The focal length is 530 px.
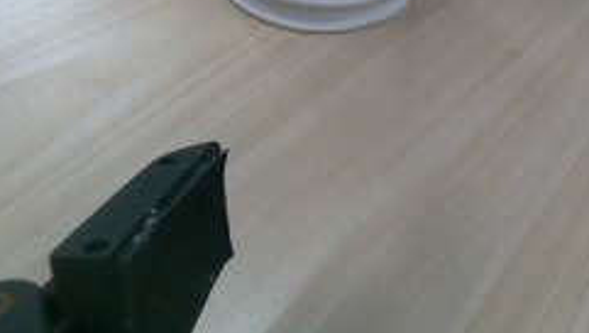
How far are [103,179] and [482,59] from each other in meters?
0.141

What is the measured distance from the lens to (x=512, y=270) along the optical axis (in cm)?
14.7

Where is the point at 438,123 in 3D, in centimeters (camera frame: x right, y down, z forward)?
(5.0, -1.5, 17.9)

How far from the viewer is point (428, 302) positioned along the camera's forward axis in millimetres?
142

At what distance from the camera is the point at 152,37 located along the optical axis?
0.198 m

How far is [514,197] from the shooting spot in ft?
0.531

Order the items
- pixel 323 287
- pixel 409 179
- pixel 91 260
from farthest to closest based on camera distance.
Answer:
pixel 409 179, pixel 323 287, pixel 91 260

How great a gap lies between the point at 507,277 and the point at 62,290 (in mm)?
118

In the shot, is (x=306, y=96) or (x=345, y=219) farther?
(x=306, y=96)

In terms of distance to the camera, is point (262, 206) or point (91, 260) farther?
point (262, 206)

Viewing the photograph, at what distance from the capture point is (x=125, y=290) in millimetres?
68

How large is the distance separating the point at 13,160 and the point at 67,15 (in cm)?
6.5

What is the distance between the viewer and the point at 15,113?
175 millimetres

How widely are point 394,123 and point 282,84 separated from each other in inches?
1.64

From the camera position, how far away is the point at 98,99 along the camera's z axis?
0.590 ft

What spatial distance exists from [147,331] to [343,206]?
0.303 feet

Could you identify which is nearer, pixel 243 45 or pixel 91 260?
pixel 91 260

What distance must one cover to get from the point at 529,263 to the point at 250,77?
4.34 inches

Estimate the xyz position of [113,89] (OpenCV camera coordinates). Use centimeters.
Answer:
(-5.8, -2.5, 18.3)

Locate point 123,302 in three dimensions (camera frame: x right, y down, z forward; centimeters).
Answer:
(-2.0, 1.6, 6.8)

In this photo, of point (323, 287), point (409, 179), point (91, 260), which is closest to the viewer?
point (91, 260)

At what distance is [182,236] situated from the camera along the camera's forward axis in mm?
82

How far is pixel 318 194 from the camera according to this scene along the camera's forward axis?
0.528ft
